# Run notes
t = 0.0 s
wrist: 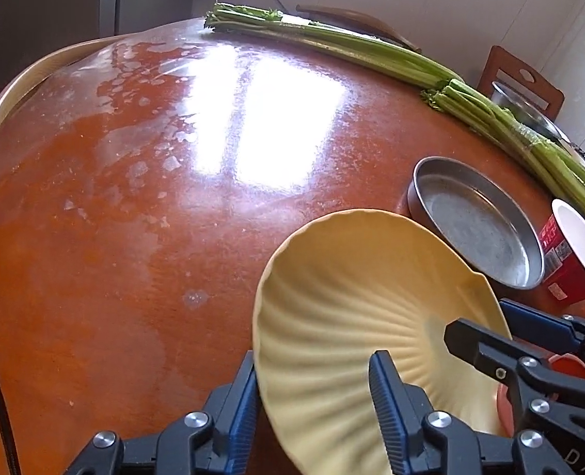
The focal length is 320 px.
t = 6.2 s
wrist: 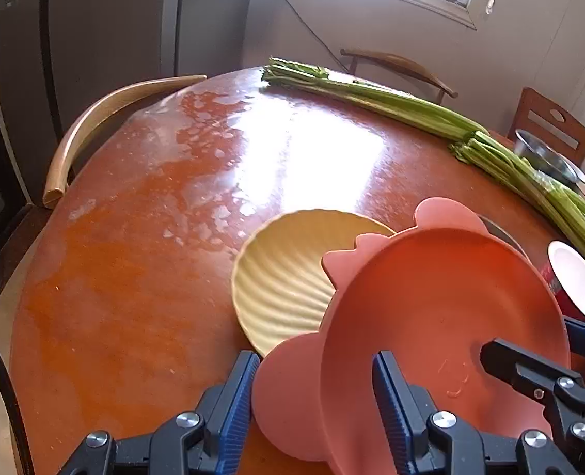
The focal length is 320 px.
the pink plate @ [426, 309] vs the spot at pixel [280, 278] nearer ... The pink plate @ [426, 309].
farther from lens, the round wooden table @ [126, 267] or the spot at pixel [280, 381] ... The round wooden table @ [126, 267].
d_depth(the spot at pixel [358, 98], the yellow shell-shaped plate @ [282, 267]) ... 0.27 metres.
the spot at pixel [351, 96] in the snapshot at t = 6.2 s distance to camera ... 0.50 metres.
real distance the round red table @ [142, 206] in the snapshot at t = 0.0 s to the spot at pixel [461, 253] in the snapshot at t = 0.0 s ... 0.20 metres.
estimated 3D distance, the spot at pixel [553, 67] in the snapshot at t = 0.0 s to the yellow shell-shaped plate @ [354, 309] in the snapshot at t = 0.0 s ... 1.62 metres.
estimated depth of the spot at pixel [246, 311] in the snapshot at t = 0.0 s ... 0.15 metres.
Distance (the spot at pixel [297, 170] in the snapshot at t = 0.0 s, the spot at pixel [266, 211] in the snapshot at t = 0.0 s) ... 0.05 metres.
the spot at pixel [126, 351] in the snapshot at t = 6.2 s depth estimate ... 0.18 metres.
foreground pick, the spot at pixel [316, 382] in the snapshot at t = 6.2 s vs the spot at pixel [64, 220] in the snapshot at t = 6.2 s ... The spot at pixel [316, 382] in the snapshot at t = 6.2 s.
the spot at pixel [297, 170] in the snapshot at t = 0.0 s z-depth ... 0.22 metres.
